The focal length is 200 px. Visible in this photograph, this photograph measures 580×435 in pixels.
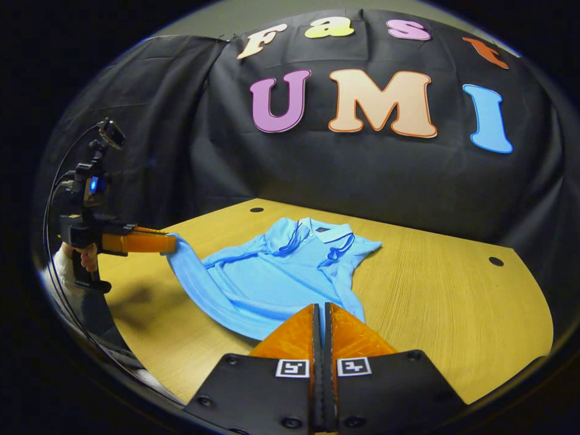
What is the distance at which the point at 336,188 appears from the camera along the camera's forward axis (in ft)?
2.220

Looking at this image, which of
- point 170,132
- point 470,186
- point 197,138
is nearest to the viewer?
point 470,186

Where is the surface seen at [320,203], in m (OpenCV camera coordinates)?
(0.116, -0.062, 0.736)

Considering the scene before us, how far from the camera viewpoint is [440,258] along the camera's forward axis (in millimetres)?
367

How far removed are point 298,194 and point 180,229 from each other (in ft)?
1.550

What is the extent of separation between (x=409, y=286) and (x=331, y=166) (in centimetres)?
51.1

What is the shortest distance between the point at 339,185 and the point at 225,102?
692 millimetres

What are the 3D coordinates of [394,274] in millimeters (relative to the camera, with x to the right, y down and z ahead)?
(209, 133, 337)

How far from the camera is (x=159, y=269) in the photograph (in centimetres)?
36.3

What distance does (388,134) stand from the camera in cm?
51.2

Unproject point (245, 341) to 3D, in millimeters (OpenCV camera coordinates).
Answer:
(-70, 190, 209)

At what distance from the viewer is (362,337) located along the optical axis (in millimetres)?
81

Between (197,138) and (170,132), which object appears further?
(197,138)

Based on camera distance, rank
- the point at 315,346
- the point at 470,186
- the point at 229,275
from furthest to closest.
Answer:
the point at 470,186
the point at 229,275
the point at 315,346

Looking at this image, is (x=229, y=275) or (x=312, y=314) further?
(x=229, y=275)

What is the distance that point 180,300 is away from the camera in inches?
11.00

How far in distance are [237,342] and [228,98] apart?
3.184ft

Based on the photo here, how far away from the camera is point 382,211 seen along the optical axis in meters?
0.617

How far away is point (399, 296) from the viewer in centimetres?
27.5

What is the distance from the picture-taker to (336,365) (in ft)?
0.186

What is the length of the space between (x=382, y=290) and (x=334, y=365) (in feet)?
0.944

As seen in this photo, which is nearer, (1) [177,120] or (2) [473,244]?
(2) [473,244]

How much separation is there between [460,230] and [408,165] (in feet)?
1.056
